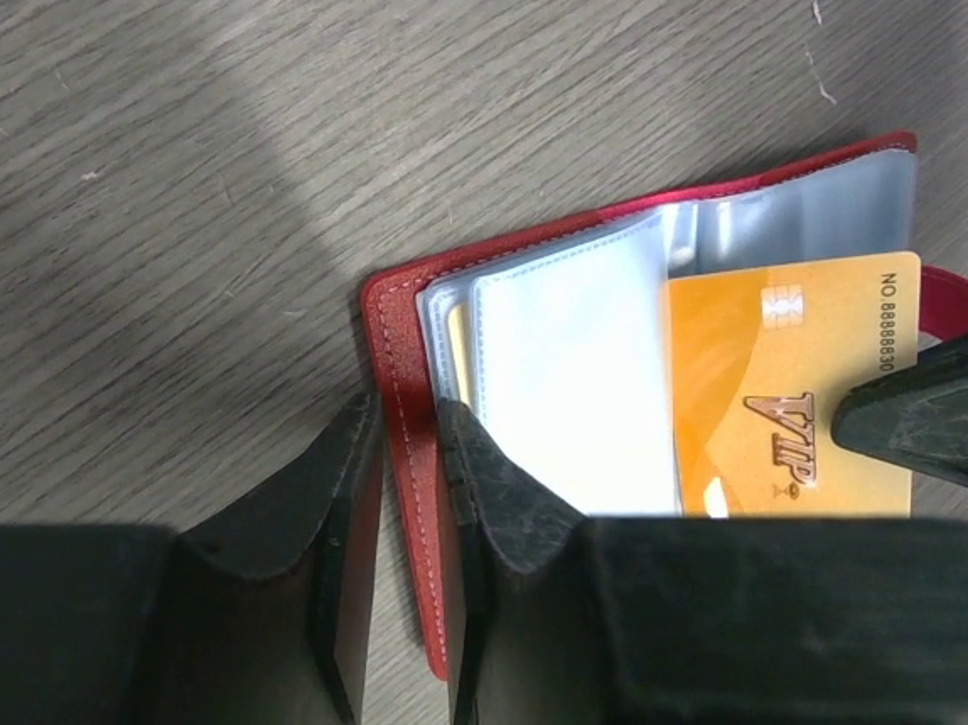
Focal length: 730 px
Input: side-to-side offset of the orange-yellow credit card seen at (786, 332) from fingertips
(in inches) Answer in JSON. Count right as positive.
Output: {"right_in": 3.6}
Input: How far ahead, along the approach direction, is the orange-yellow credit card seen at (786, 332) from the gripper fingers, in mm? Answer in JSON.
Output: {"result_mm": 26}
